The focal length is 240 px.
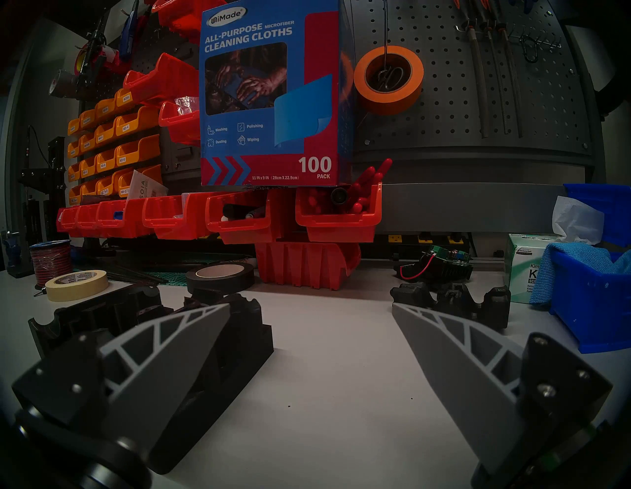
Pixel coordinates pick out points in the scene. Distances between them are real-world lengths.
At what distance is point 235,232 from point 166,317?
264 mm

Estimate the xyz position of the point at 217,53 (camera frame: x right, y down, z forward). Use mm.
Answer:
(-116, -233, 261)

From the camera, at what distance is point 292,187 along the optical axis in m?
0.35

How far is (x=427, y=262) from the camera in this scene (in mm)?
332

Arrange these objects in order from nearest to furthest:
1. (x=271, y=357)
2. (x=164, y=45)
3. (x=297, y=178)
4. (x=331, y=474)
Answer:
(x=331, y=474), (x=271, y=357), (x=297, y=178), (x=164, y=45)

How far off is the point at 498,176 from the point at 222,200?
0.47 m

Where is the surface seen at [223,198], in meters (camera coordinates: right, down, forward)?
(-0.133, -0.066, 0.358)

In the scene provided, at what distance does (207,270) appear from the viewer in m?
0.40

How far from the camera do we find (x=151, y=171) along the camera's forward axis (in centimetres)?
53.8

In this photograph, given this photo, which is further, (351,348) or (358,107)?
(358,107)

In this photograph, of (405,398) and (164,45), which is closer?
(405,398)

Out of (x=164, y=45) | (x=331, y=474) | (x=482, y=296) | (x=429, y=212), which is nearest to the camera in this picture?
(x=331, y=474)

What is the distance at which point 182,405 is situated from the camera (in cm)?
11.7

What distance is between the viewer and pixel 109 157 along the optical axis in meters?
0.56

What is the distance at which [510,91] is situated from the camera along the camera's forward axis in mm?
331

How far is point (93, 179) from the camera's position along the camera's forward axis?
0.61 metres

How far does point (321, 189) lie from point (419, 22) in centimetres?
39.6

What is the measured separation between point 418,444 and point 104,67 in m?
0.95

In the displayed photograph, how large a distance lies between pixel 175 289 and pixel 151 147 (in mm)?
380

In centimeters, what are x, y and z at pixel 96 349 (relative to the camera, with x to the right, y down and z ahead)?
(-5.5, 2.8, 5.1)

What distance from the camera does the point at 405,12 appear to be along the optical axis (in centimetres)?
36.3

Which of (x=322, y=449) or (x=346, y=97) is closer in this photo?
(x=322, y=449)
